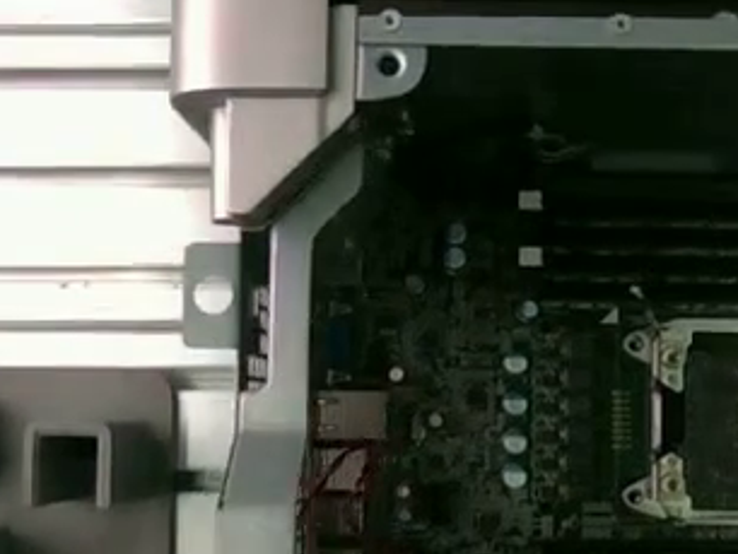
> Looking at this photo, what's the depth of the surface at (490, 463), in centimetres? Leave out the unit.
34.4
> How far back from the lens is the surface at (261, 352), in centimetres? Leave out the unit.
22.1
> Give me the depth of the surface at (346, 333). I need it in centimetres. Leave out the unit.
35.3
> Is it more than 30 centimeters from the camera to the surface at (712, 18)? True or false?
false
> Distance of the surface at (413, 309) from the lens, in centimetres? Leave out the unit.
35.4
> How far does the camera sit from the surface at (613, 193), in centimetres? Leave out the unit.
35.2
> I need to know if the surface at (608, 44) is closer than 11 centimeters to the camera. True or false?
false
